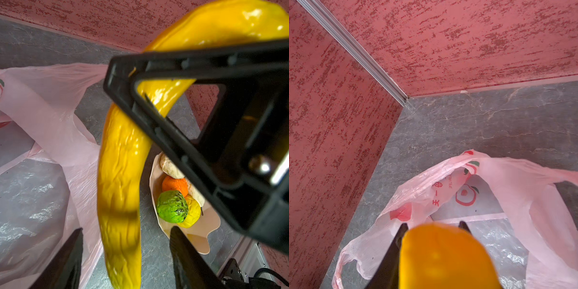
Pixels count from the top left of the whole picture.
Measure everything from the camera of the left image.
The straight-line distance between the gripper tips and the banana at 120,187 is 3.1cm.
